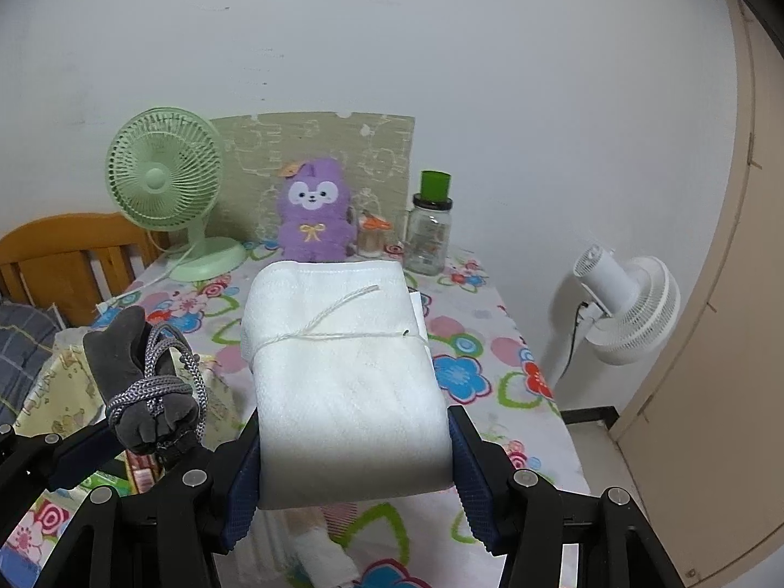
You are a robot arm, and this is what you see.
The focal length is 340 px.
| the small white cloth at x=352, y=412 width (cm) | 6.1 |
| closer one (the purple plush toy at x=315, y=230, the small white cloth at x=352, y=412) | small white cloth |
